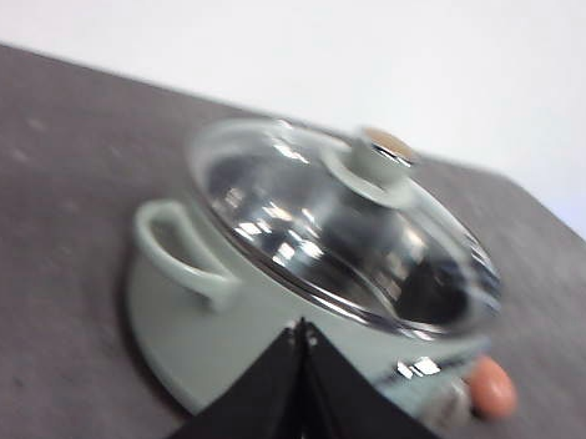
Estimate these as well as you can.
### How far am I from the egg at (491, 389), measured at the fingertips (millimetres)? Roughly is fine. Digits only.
408

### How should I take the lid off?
Grip the knob on top and lift it straight off, keeping the lid level.

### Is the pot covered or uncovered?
Covered with a lid.

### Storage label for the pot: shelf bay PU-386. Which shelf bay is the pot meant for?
PU-386

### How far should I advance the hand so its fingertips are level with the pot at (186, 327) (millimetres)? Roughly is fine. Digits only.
169

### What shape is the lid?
The lid is round and gently domed.

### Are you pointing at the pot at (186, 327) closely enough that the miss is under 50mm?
No

